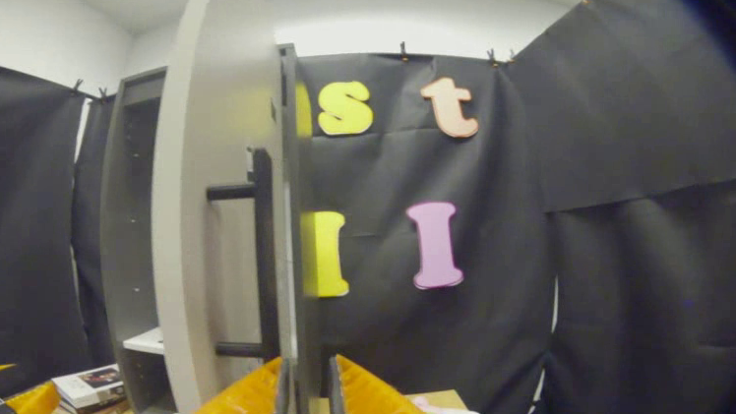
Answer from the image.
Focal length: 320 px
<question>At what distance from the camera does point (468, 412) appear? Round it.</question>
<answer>20 inches</answer>
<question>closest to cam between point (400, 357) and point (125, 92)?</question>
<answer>Point (125, 92)</answer>
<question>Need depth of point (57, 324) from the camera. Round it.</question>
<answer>26 inches</answer>
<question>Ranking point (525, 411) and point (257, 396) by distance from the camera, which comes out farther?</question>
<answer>Point (525, 411)</answer>
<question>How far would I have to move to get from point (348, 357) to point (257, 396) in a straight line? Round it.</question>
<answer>35 inches</answer>
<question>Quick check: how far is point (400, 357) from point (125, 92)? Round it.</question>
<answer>42 inches</answer>
